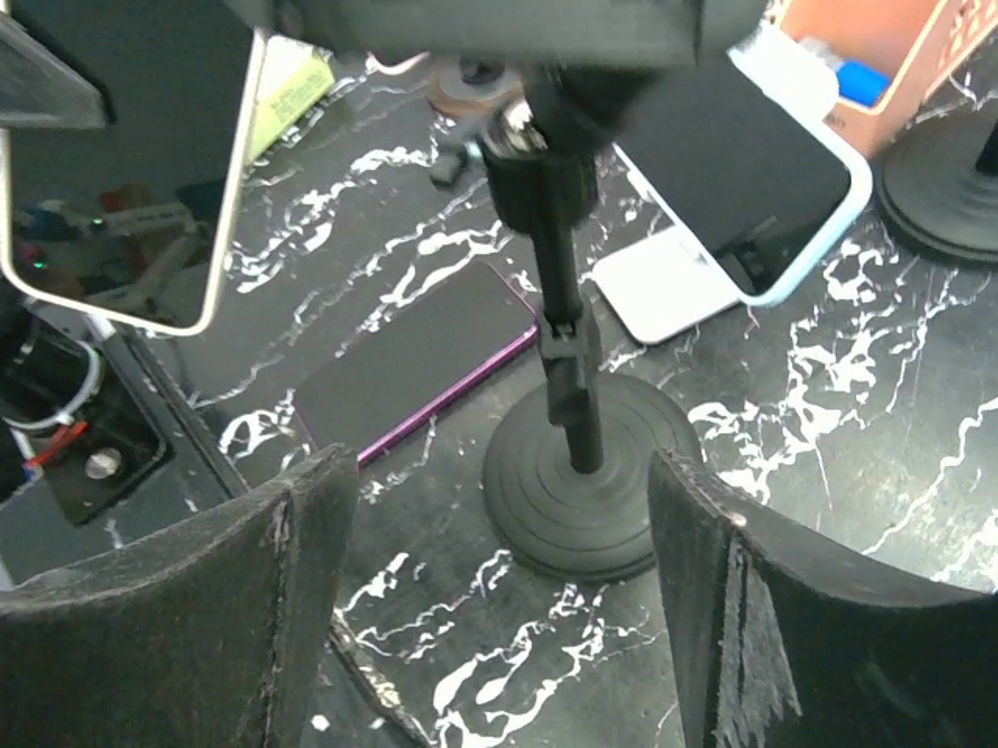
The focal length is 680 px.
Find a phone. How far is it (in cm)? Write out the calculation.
Location: (117, 194)
Opposite edges: (1, 164), (241, 168)
Size in pixels = sqrt((241 - 1)^2 + (168 - 164)^2) = 240 px
Real size ≈ 8.1 cm
Depth = focal length * real size / size in pixels = 680 * 8.1 / 240 = 22.9 cm
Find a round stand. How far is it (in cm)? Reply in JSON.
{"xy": [568, 515], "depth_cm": 33.0}
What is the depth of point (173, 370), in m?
0.441
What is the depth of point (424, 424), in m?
0.384
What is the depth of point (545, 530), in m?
0.329
